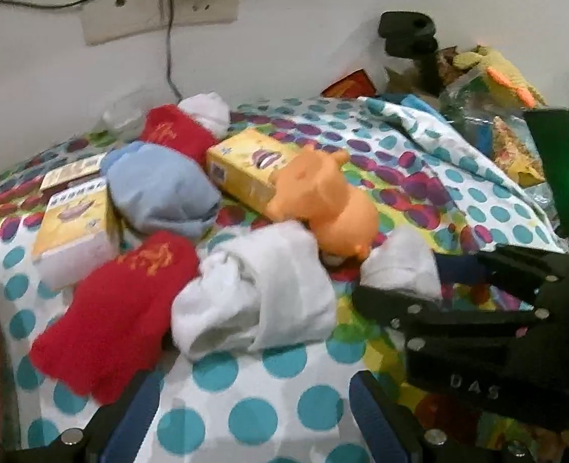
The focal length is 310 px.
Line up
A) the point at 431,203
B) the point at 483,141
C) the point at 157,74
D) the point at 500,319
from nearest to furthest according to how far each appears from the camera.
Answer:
the point at 500,319 → the point at 431,203 → the point at 157,74 → the point at 483,141

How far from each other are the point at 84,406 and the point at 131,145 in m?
0.183

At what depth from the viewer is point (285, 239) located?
15.5 cm

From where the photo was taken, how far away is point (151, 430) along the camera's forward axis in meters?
0.116

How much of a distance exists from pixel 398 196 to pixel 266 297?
18.4 cm

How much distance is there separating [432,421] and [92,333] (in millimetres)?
173

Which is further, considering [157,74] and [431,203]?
[157,74]

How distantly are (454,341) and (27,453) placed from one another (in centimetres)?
14.8

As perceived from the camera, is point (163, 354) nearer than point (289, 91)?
Yes

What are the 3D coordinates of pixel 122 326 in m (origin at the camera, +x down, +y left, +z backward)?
(0.039, 0.070, -0.116)

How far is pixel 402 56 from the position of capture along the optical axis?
0.372 meters

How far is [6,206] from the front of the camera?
0.707 feet

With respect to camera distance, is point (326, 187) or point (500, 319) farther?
point (326, 187)

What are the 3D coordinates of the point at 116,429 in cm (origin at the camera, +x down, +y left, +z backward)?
(5.3, 4.6, -6.3)

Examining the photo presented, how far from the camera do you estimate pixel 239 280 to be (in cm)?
13.5

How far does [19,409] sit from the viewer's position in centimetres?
10.4

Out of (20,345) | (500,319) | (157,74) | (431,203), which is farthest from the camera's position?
(157,74)

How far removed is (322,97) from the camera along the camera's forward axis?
0.425 meters

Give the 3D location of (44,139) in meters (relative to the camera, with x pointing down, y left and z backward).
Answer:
(-0.129, 0.283, -0.284)

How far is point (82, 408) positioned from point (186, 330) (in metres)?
0.077

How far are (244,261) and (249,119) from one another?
0.251m

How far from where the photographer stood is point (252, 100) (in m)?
0.387

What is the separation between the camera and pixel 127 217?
7.19 inches
